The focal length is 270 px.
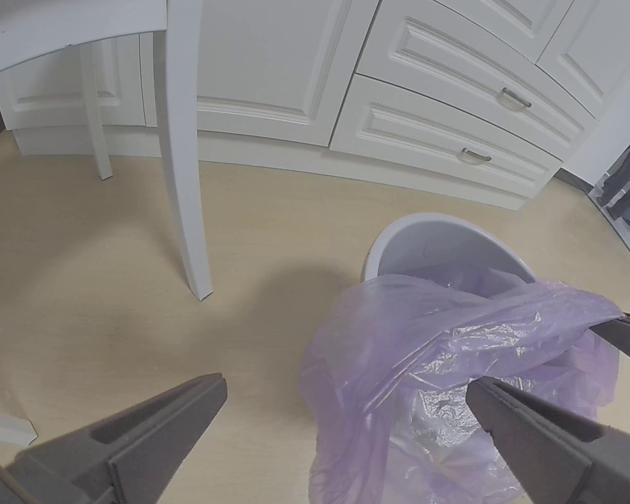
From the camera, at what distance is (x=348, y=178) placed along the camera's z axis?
0.680 m

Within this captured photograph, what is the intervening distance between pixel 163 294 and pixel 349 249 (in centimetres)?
34.2

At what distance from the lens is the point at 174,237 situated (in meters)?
0.450

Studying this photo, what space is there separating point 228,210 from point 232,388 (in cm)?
33.1

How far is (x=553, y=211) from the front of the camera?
3.289ft

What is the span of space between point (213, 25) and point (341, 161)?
0.401m

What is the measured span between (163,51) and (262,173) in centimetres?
47.5

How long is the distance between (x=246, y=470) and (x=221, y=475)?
30 millimetres

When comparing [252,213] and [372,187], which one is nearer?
[252,213]

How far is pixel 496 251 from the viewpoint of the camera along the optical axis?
26.4cm

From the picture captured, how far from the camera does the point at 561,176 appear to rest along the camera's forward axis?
1.415 m

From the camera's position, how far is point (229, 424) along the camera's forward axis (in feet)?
0.975

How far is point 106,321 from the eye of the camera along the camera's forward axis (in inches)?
13.08

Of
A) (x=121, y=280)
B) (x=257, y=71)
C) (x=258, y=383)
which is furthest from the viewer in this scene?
(x=257, y=71)

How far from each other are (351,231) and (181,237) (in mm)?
356

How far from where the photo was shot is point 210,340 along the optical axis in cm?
36.0

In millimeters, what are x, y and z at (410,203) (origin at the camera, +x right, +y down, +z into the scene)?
(255, -132, 684)

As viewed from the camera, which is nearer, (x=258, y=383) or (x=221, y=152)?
(x=258, y=383)

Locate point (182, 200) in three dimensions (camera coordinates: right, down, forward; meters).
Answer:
(-0.129, -0.049, 0.245)

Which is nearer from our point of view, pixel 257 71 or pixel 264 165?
pixel 257 71

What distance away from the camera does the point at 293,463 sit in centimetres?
28.2

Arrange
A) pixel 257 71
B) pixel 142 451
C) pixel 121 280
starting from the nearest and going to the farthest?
1. pixel 142 451
2. pixel 121 280
3. pixel 257 71

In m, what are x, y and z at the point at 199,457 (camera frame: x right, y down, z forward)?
(-0.145, 0.247, 0.263)
